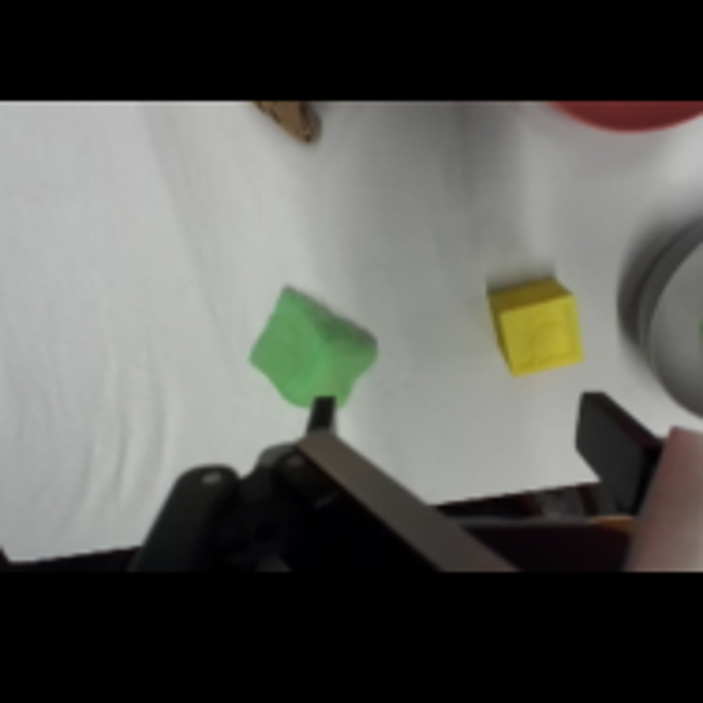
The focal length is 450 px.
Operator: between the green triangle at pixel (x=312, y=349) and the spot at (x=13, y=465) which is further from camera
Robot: the spot at (x=13, y=465)
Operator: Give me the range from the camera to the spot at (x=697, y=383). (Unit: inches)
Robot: 14.9 inches
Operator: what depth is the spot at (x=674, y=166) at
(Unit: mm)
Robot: 332 millimetres
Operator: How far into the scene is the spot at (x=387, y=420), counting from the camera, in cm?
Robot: 44.1 centimetres
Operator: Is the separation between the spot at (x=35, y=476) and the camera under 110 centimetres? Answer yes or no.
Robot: yes
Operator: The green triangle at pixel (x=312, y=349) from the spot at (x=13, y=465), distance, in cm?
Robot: 37.7 centimetres
